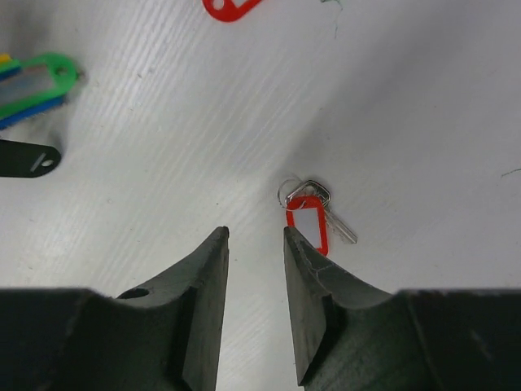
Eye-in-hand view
If the photo is revealed on screen with a downward wipe, which of the red tag at <229, 12> or the red-tagged key at <304, 213> shows up first?

The red tag.

Reading the image line by line, starting at the top like a page of text, which of the red tag at <229, 12> or the red-tagged key at <304, 213> comes earlier?

The red tag.

